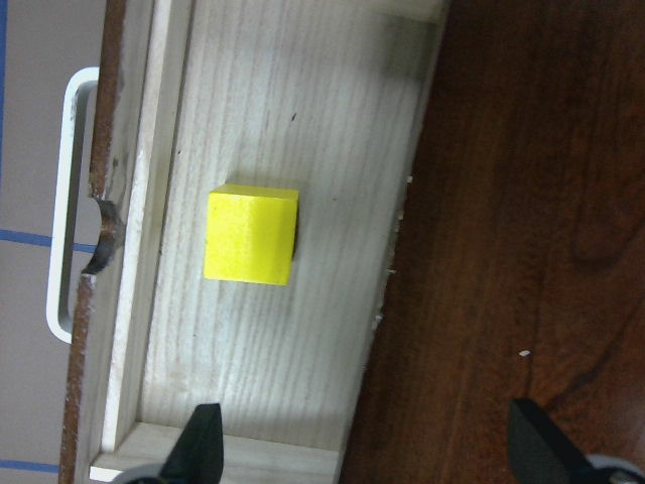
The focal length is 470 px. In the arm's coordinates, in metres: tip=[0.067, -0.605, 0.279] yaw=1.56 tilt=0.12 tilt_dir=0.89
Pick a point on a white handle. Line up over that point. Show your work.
White handle: at (82, 83)
Where the gripper would land: (322, 284)
Gap right in the picture ≈ -0.132 m
Gap up in the picture ≈ 0.128 m
Picture right, in the arm's axes = (cos(yaw), sin(yaw)) = (cos(1.56), sin(1.56)) = (0.011, 1.000)
Picture up, in the arm's axes = (-sin(yaw), cos(yaw)) = (-1.000, 0.011)
Move = gap right × picture right + gap up × picture up = -0.132 × (0.011, 1.000) + 0.128 × (-1.000, 0.011) = (-0.129, -0.131) m
New position = tip + move = (0.067, -0.605) + (-0.129, -0.131) = (-0.062, -0.736) m
Distance to move = √((-0.129)² + (-0.131)²) = 0.184 m
Already lined up (within 0.02 m)? 0.184 ≥ 0.02, so no
